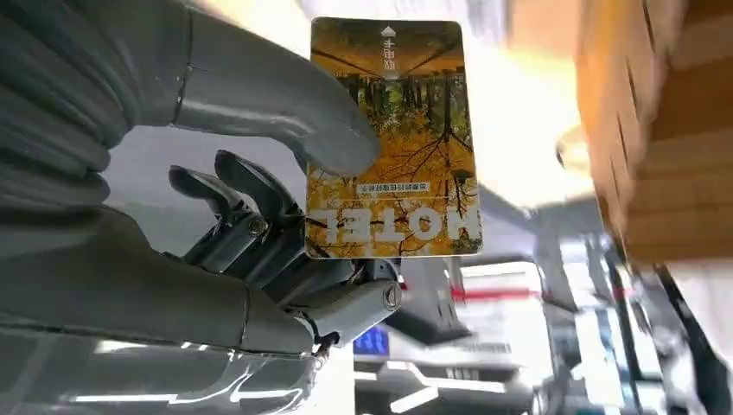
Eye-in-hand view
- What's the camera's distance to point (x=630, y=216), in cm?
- Approx. 17.7 centimetres.
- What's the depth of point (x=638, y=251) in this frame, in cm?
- Approx. 19.6 centimetres.
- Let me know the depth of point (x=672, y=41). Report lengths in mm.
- Approx. 112 millimetres.
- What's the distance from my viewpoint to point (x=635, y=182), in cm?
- Approx. 16.0 centimetres.
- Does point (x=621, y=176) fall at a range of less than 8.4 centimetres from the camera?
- No.
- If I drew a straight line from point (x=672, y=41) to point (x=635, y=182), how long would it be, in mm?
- Approx. 67 millimetres.
